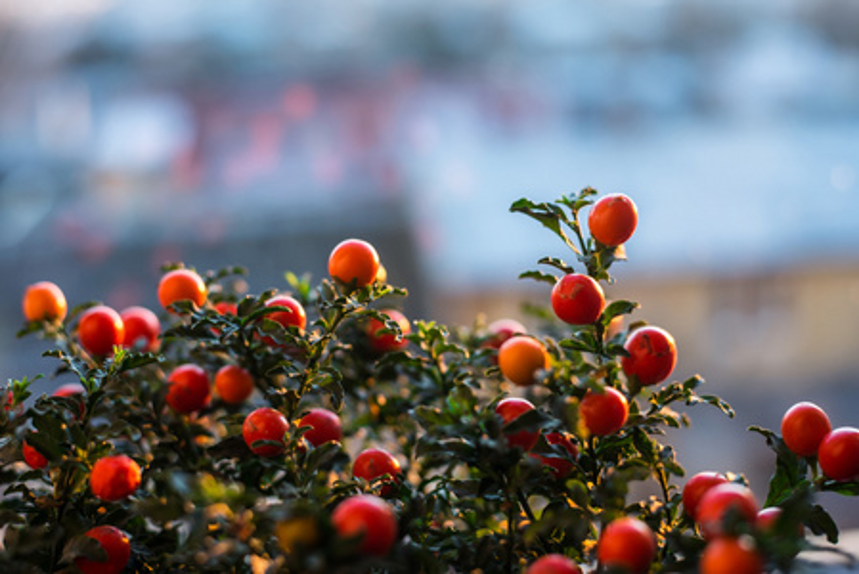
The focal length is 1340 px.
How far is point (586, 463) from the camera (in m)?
0.374
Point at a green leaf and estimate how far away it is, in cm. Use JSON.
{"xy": [544, 217], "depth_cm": 37.1}
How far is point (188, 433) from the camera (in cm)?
41.6
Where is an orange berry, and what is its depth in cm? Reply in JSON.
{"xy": [100, 330], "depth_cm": 40.5}
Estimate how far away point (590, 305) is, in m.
0.362
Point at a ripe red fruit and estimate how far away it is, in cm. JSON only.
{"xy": [366, 523], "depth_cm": 30.2}
